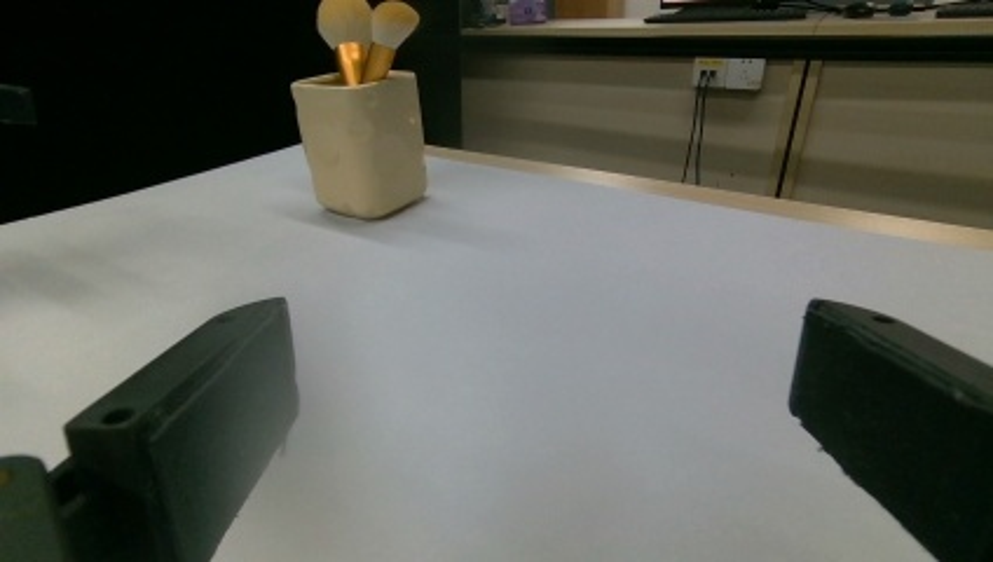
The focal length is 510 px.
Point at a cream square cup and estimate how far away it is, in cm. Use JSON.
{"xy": [357, 120], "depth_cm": 38.4}
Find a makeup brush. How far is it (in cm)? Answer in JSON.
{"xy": [387, 38], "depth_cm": 39.8}
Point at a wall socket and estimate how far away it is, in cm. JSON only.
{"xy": [738, 73], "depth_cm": 128.1}
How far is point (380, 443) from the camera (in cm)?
21.3
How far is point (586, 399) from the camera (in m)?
0.230
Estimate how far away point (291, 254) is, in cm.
38.1
